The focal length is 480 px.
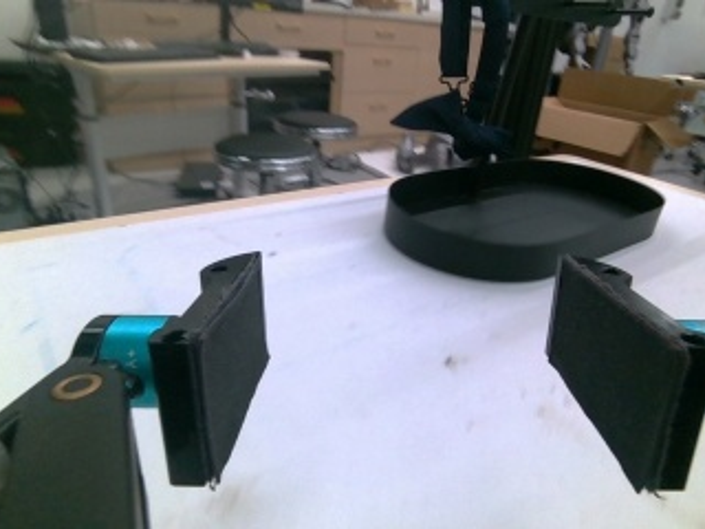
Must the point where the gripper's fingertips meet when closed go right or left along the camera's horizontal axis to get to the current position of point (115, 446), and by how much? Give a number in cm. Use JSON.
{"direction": "left", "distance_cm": 3.9}

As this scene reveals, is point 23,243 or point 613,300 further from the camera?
point 23,243

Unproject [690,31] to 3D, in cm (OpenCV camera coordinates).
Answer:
(299.7, -206.1, 414.4)

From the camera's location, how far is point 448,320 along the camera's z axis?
0.934ft

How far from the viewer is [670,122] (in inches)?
76.39

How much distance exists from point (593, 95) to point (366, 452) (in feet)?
8.13

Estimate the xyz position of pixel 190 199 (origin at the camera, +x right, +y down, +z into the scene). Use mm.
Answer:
(-725, -292, 2157)

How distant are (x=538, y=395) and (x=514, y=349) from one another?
0.121 feet

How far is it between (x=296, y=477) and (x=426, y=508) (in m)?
0.05

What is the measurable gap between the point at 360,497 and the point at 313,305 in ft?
0.43

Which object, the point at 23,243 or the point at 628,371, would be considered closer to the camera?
the point at 628,371

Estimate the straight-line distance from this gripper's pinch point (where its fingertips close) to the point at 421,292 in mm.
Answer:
203

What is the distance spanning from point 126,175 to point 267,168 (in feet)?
4.47

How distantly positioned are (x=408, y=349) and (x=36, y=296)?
0.21m

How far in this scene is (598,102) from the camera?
2213mm

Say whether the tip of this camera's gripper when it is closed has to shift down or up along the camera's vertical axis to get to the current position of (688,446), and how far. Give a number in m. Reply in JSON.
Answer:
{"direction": "down", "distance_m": 0.020}

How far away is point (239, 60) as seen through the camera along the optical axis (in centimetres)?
156.6

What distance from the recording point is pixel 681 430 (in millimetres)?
71

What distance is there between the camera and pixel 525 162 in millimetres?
523

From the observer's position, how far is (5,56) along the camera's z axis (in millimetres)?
2433

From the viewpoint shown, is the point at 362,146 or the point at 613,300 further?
the point at 362,146

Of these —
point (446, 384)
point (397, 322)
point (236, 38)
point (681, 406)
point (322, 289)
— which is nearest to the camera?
point (681, 406)

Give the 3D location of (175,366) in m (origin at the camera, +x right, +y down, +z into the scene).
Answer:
(-0.027, 0.016, 0.073)

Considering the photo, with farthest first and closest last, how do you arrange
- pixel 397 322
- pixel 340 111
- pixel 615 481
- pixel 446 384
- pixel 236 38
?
pixel 340 111
pixel 236 38
pixel 397 322
pixel 446 384
pixel 615 481

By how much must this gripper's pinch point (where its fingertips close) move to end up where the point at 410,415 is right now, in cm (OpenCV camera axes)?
(1.4, 6.0, 10.0)

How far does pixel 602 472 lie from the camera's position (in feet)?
0.63

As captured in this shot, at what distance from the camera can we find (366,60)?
285.9cm
